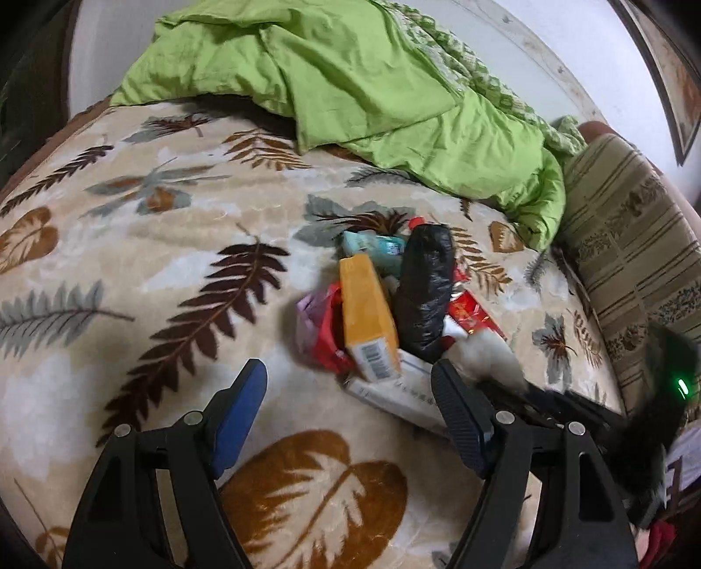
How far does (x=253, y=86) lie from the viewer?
29.0 cm

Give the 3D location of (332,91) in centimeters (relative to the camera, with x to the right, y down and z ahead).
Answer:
(-2.6, -30.4, 32.6)

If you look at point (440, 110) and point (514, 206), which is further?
point (514, 206)

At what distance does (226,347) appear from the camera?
17.1 centimetres

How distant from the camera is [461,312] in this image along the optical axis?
10.29 inches

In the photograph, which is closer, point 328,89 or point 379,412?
point 379,412

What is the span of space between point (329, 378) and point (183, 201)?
8.82 inches

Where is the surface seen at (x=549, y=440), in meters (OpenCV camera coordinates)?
(0.056, 0.042, 0.051)

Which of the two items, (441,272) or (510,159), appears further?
(510,159)

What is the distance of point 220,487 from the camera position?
113 millimetres

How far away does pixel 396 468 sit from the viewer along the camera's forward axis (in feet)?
0.529

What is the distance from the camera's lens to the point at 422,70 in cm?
36.9

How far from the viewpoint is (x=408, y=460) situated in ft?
0.550

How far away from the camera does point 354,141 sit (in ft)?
1.325

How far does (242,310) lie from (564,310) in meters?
0.559

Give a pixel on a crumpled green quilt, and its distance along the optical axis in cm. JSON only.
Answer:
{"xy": [351, 88], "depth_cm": 32.6}

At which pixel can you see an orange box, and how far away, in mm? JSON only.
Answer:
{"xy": [368, 315], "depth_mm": 167}

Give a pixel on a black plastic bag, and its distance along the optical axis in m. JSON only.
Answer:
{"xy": [427, 285], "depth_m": 0.198}

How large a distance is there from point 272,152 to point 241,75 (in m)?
0.143

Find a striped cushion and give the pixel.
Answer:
(631,245)

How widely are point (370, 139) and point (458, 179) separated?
0.195 meters

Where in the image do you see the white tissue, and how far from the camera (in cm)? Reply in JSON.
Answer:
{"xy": [486, 355], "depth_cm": 18.0}

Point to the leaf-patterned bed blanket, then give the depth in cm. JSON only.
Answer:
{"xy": [132, 245], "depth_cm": 17.7}
